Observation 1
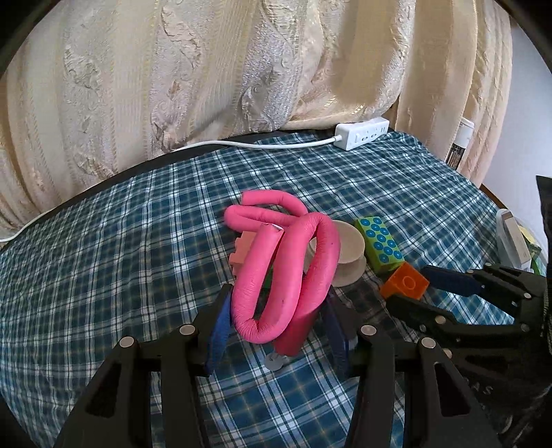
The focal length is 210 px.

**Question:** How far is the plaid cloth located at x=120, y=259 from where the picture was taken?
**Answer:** 184 mm

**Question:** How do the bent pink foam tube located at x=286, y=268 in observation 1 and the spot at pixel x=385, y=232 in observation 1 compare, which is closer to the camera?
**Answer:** the bent pink foam tube located at x=286, y=268 in observation 1

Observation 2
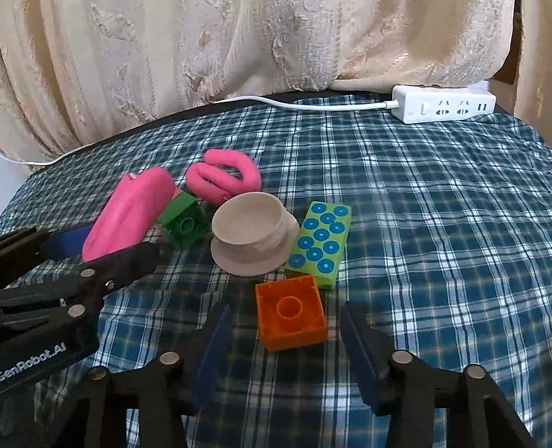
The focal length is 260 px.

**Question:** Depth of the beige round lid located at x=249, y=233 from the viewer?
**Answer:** 163 mm

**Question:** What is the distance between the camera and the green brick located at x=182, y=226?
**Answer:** 183 mm

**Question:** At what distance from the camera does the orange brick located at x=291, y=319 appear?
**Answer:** 117 mm

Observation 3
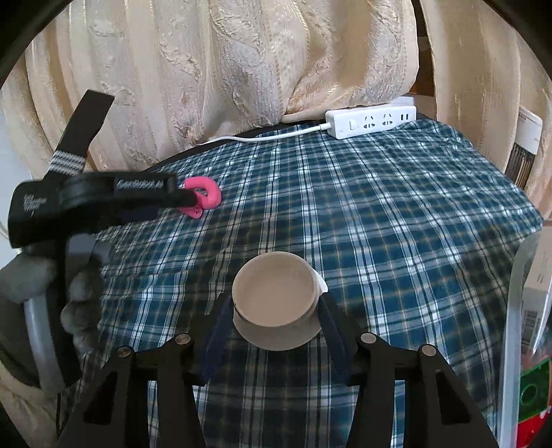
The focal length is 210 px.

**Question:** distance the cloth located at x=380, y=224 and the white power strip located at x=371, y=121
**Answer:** 230 mm

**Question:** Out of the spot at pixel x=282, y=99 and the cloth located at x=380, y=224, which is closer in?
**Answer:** the cloth located at x=380, y=224

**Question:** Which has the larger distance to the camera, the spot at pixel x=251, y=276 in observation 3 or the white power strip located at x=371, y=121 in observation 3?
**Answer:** the white power strip located at x=371, y=121 in observation 3

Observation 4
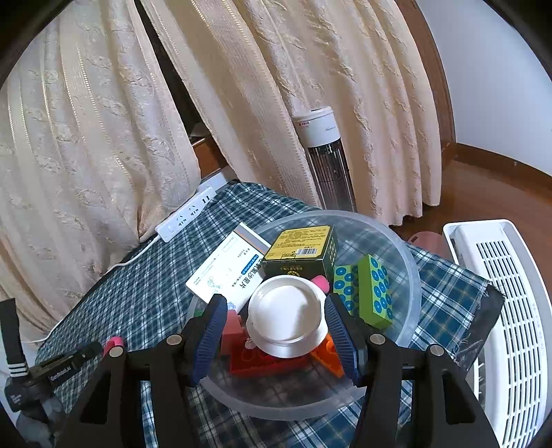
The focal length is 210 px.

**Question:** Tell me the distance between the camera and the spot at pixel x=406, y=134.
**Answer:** 815 mm

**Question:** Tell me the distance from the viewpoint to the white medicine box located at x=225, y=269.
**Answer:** 225 mm

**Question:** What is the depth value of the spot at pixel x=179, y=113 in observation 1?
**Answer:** 285 mm

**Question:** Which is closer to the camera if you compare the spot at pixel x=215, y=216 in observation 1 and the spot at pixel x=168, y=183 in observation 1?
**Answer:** the spot at pixel x=215, y=216 in observation 1

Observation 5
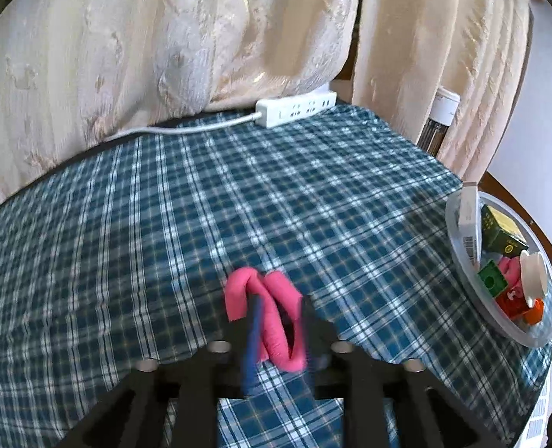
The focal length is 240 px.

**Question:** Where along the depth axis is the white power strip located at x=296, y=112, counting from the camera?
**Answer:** 394 mm

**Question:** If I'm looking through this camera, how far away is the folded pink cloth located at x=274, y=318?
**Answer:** 146 mm

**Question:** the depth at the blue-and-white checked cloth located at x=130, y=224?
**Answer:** 221 mm

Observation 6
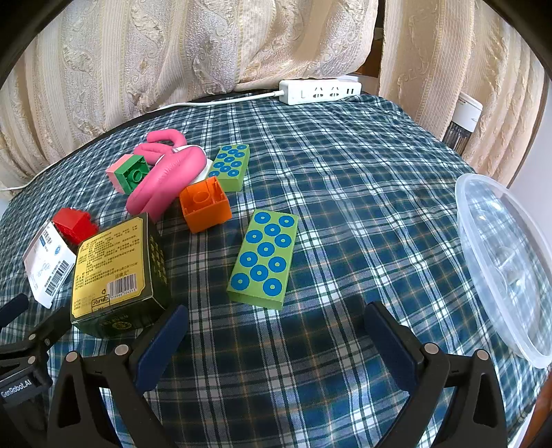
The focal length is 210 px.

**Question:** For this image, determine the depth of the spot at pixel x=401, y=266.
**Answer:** 130 mm

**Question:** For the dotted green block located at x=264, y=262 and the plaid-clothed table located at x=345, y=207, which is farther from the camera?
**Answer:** the plaid-clothed table

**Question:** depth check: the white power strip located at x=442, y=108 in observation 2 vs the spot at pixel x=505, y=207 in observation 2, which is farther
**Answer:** the white power strip located at x=442, y=108 in observation 2

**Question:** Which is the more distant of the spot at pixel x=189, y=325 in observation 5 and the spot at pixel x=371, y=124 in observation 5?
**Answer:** the spot at pixel x=371, y=124 in observation 5

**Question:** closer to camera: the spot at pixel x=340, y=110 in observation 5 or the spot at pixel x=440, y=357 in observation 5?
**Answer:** the spot at pixel x=440, y=357 in observation 5

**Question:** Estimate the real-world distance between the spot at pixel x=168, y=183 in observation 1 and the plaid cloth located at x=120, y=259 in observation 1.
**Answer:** 138 mm

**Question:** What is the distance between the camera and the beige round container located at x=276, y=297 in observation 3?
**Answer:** 117 mm

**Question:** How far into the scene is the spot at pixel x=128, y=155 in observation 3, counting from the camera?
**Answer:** 422 mm

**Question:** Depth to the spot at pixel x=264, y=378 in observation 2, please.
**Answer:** 119 mm

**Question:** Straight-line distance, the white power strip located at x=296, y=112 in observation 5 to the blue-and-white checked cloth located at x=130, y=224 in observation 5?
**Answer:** 325 mm

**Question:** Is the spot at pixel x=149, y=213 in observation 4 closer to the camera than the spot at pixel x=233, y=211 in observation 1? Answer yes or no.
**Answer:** no

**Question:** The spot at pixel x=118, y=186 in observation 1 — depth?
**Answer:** 281 mm

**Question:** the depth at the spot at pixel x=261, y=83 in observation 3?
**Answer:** 276 mm

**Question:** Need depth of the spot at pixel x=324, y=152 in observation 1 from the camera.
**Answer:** 337 mm

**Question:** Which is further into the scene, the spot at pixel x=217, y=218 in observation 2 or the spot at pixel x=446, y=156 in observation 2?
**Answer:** the spot at pixel x=446, y=156 in observation 2

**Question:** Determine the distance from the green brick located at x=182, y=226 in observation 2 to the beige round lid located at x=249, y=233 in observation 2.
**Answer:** 56 mm

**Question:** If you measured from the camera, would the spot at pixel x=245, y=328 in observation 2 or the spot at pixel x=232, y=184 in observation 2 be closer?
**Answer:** the spot at pixel x=245, y=328 in observation 2

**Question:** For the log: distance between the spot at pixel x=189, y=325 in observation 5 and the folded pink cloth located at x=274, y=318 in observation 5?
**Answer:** 65 mm

